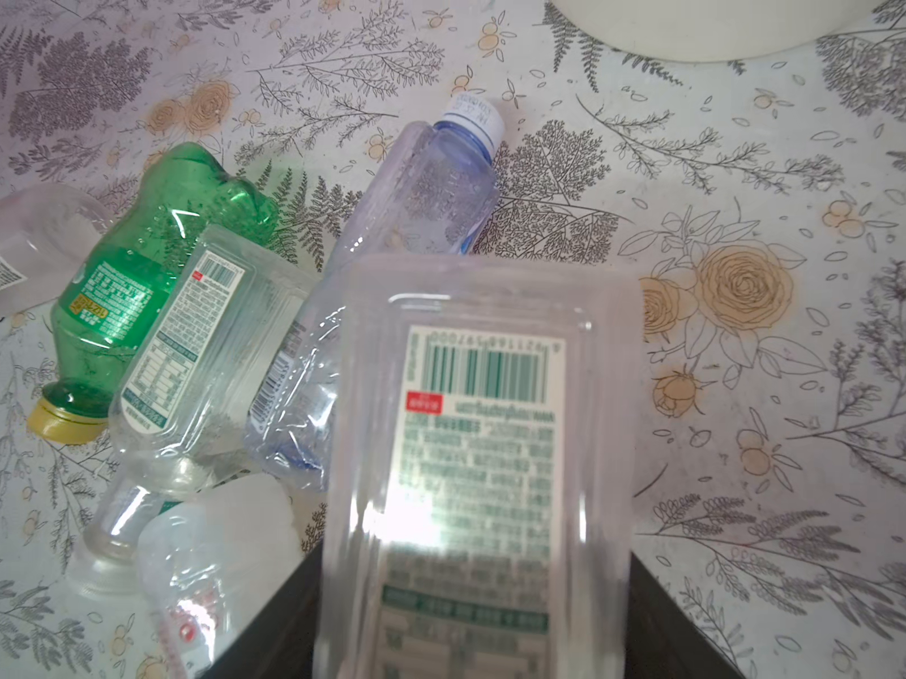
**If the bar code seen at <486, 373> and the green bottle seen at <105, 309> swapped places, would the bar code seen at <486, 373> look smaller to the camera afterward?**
Yes.

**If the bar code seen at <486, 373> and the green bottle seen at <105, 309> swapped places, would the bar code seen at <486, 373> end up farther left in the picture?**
Yes.

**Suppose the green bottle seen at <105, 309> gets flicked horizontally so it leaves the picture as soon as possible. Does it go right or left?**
Left.

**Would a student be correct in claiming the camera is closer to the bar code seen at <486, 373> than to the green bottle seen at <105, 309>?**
Yes.

